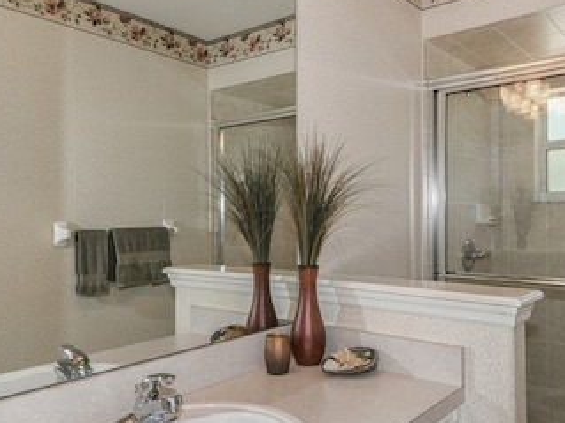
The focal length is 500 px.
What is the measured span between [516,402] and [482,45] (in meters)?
1.64

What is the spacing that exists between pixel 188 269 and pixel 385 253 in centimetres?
95

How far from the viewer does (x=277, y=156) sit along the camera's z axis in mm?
1521

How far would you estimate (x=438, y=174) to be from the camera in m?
2.24

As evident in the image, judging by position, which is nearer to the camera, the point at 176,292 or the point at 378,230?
the point at 176,292

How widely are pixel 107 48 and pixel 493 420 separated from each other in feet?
4.27

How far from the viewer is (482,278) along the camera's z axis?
2176mm

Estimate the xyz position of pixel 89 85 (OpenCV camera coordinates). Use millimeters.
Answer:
(-423, -279, 1147)

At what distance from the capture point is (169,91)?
132 centimetres

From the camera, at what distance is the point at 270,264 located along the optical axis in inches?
58.9

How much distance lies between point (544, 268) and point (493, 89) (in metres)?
0.81

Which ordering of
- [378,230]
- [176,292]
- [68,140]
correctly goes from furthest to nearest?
[378,230] > [176,292] > [68,140]

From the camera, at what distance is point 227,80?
143 cm

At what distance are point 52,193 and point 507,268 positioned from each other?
1.85 m

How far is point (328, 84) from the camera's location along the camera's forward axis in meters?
1.72

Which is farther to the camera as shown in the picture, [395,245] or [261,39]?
[395,245]

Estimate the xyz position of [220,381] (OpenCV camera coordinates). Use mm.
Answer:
(-159, 451, 1342)

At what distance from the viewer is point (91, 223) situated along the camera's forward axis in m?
1.15

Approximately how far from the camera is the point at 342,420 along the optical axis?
105cm

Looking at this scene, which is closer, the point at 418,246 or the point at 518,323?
the point at 518,323

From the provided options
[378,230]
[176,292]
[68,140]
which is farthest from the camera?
[378,230]

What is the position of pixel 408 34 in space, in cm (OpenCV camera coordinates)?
(56, -78, 216)

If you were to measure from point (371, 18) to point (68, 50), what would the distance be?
1223mm
